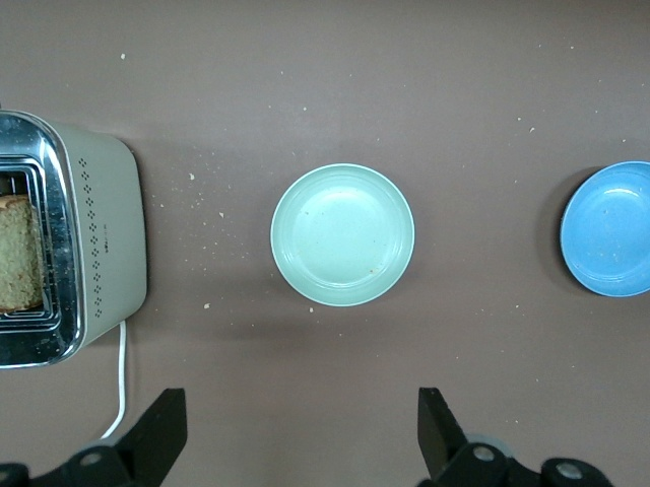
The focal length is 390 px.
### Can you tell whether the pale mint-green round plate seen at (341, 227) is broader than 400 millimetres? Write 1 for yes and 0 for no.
0

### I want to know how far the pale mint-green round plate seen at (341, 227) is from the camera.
560 millimetres

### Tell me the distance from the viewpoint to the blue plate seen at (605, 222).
575 millimetres

